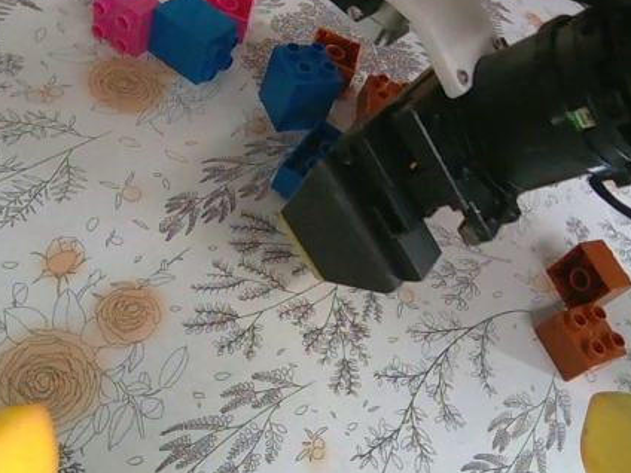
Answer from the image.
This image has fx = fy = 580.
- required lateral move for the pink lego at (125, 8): left
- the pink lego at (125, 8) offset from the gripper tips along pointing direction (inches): 11
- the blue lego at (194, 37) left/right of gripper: left
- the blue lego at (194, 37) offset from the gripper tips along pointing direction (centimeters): 27
